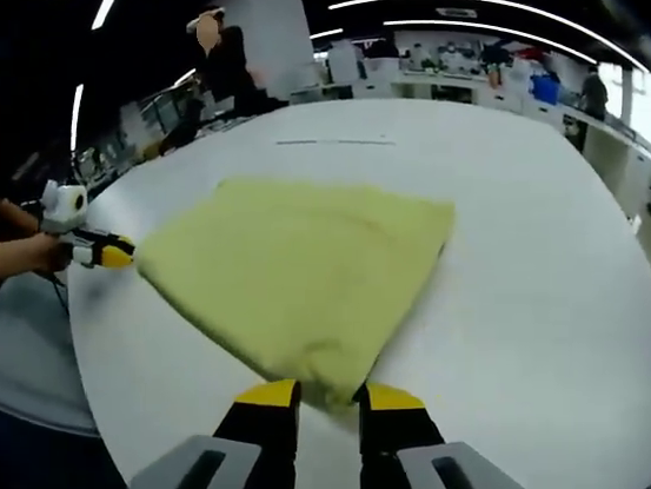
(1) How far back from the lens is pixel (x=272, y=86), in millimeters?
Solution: 2459 mm
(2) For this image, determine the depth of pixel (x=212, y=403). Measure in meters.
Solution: 0.128 m
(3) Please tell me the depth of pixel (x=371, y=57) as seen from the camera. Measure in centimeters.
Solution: 185.0 cm
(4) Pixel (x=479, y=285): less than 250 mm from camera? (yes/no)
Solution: yes
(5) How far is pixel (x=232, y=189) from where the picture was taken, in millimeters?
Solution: 360 mm
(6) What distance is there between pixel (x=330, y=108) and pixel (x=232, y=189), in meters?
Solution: 0.625 m
